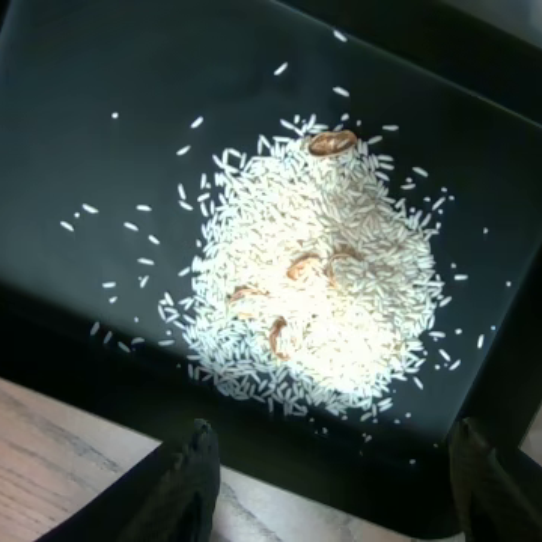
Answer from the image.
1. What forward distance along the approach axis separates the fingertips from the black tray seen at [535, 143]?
~145mm.
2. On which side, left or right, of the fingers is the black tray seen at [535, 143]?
Right.
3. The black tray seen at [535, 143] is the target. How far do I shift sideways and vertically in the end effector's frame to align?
90mm to the right, then 29mm up.
